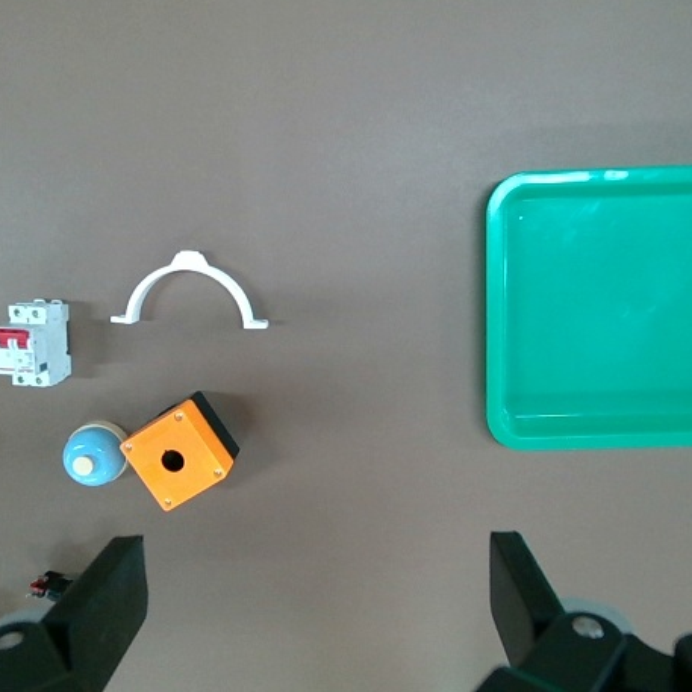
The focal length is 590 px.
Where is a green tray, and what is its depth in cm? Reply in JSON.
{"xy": [660, 297], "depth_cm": 56.7}
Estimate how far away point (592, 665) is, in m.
0.09
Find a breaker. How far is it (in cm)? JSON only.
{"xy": [31, 344], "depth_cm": 52.5}
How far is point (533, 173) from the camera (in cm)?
52.9
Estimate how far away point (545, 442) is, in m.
0.57
